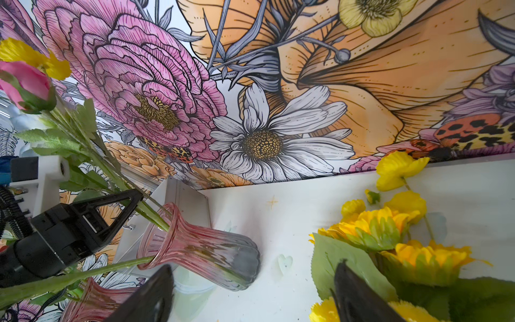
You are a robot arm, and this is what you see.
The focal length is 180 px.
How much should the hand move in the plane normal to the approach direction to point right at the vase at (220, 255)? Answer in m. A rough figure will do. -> 0.06 m left; 0.19 m down
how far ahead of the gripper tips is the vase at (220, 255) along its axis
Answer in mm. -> ~165 mm
